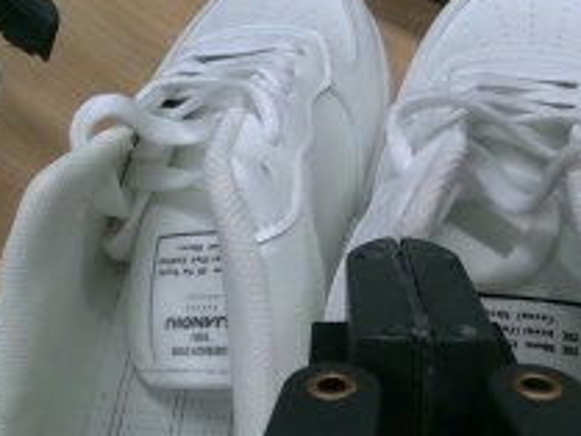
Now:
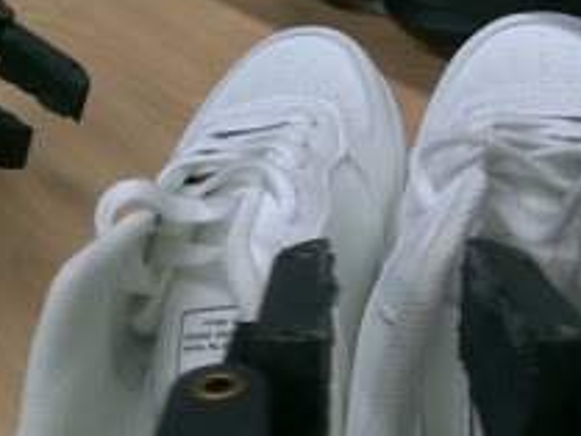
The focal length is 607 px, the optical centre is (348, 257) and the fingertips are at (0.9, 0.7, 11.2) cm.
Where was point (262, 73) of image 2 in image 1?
[247, 0]
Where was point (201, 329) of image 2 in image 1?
[176, 253]
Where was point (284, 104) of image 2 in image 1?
[269, 31]
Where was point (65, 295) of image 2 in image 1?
[38, 206]
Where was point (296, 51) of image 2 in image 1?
out of view
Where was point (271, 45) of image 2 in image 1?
out of view
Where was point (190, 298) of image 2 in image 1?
[166, 223]
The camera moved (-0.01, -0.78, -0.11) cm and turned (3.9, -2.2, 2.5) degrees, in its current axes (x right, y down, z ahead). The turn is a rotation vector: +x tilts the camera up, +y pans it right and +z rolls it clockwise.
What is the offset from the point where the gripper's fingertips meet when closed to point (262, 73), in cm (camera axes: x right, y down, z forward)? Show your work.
Same point in image 1: (247, 0)
Lens distortion: small
Without the rotation = (247, 0) rotated by (-3.9, 2.2, -2.5) degrees = (263, 53)
Disparity in y = 53 - 73 = -20 px
Pixels from centre = 53 - 257 = -204 px
Depth = (focal length * move down - pixels from centre * move ahead) / disparity = (607 * (-0.78) - (-204) * (-0.11)) / (-20) = (-473.46 - 22.44) / (-20) = -495.9 / (-20) = 24.8 cm
Right of the camera = (x - centre x) * depth / focal length = (262 - 348) * 24.8 / 607 = -3.5 cm
Down from the camera = (y - centre y) * depth / focal length = (73 - 257) * 24.8 / 607 = -7.5 cm
Offset = (right, down, depth) - fingertips = (-3.5, -7.5, 24.8) - (0.9, 0.7, 11.2) = (-4.4, -8.2, 13.6) cm
Between the fingers? no
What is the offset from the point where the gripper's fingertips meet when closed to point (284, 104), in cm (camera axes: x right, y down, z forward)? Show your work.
Same point in image 1: (269, 31)
Lens distortion: small
Without the rotation = (269, 31) rotated by (-3.9, 2.2, -2.5) degrees = (285, 81)
Disparity in y = 81 - 104 = -23 px
Pixels from centre = 81 - 257 = -176 px
Depth = (focal length * move down - pixels from centre * move ahead) / disparity = (607 * (-0.78) - (-176) * (-0.11)) / (-23) = (-473.46 - 19.36) / (-23) = -492.82 / (-23) = 21.4 cm
Right of the camera = (x - centre x) * depth / focal length = (284 - 348) * 21.4 / 607 = -2.3 cm
Down from the camera = (y - centre y) * depth / focal length = (104 - 257) * 21.4 / 607 = -5.4 cm
Offset = (right, down, depth) - fingertips = (-2.3, -5.4, 21.4) - (0.9, 0.7, 11.2) = (-3.2, -6.1, 10.2) cm
Between the fingers? no
